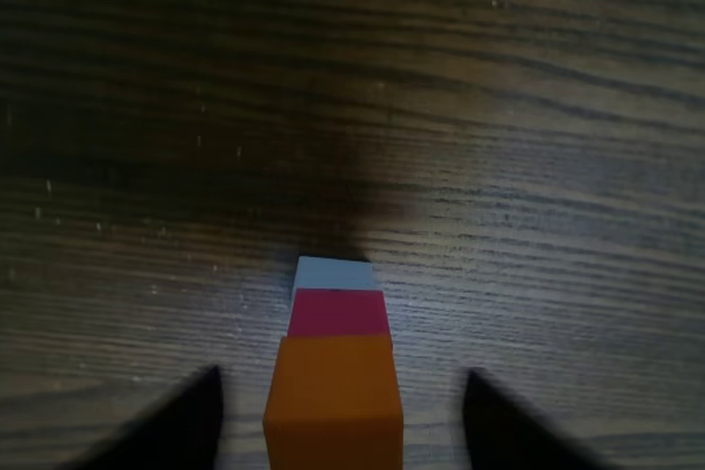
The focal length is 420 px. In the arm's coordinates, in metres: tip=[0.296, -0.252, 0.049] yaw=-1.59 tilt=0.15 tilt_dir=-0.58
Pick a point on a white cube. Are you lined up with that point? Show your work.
White cube: at (334, 273)
Where the gripper would land: (337, 392)
Error right in the image ≈ 0.000 m
Error up in the image ≈ 0.009 m
Image right, in the arm's axes = (cos(yaw), sin(yaw)) = (cos(-1.59), sin(-1.59)) = (-0.019, -1.000)
Image up, in the arm's axes = (-sin(yaw), cos(yaw)) = (1.000, -0.019)
Move = error right * image right + error up * image up = 0.000 * (-0.019, -1.000) + 0.009 * (1.000, -0.019) = (0.009, 0.000) m
New position = tip + move = (0.296, -0.252) + (0.009, 0.000) = (0.305, -0.252) m
Distance to move = sqrt(0.009^2 + 0.000^2) = 0.009 m
Lined up (within 0.02 m)? 0.009 < 0.02, so yes
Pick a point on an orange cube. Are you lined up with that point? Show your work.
Orange cube: at (334, 400)
Where the gripper would land: (337, 392)
Error right in the image ≈ 0.000 m
Error up in the image ≈ 0.011 m
Image right, in the arm's axes = (cos(yaw), sin(yaw)) = (cos(-1.59), sin(-1.59)) = (-0.019, -1.000)
Image up, in the arm's axes = (-sin(yaw), cos(yaw)) = (1.000, -0.019)
Move = error right * image right + error up * image up = 0.000 * (-0.019, -1.000) + 0.011 * (1.000, -0.019) = (0.011, 0.000) m
New position = tip + move = (0.296, -0.252) + (0.011, 0.000) = (0.307, -0.252) m
Distance to move = sqrt(0.011^2 + 0.000^2) = 0.011 m
Lined up (within 0.02 m)? 0.011 < 0.02, so yes
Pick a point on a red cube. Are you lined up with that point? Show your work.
Red cube: at (340, 313)
Where the gripper would land: (337, 392)
Error right in the image ≈ 0.001 m
Error up in the image ≈ 0.013 m
Image right, in the arm's axes = (cos(yaw), sin(yaw)) = (cos(-1.59), sin(-1.59)) = (-0.019, -1.000)
Image up, in the arm's axes = (-sin(yaw), cos(yaw)) = (1.000, -0.019)
Move = error right * image right + error up * image up = 0.001 * (-0.019, -1.000) + 0.013 * (1.000, -0.019) = (0.013, -0.001) m
New position = tip + move = (0.296, -0.252) + (0.013, -0.001) = (0.309, -0.253) m
Distance to move = sqrt(0.013^2 + (-0.001)^2) = 0.013 m
Lined up (within 0.02 m)? 0.013 < 0.02, so yes
